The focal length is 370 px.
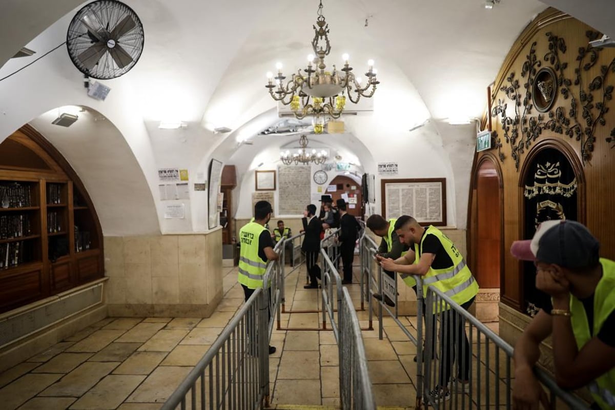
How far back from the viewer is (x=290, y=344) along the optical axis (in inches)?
186

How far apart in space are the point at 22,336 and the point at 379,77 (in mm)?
5916

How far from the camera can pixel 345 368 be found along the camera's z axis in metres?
2.57

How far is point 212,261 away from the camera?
20.5 ft

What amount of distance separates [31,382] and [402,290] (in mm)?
4871

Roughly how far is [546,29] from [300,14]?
263cm

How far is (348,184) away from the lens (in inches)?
582

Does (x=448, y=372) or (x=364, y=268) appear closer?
(x=448, y=372)

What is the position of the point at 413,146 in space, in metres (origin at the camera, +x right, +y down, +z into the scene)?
(1.80, -0.99, 6.26)

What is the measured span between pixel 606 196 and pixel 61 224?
649 centimetres

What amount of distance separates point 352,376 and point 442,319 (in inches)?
39.2

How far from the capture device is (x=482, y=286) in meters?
5.71

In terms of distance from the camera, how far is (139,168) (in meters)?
5.33

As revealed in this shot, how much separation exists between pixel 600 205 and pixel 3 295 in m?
6.20

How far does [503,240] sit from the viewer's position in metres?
4.68

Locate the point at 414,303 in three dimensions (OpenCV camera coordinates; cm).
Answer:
(174, 159, 598)

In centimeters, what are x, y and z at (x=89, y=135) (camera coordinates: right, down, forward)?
(-286, -91, 484)

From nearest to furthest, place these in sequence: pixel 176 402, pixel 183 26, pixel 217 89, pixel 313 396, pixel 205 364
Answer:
pixel 176 402 < pixel 205 364 < pixel 313 396 < pixel 183 26 < pixel 217 89

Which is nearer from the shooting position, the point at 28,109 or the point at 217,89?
the point at 28,109

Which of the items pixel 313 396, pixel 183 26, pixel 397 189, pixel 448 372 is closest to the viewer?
pixel 448 372

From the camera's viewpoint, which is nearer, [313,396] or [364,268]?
[313,396]

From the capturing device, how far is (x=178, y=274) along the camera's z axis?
5938 mm

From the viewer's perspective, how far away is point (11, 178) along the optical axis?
4.41m
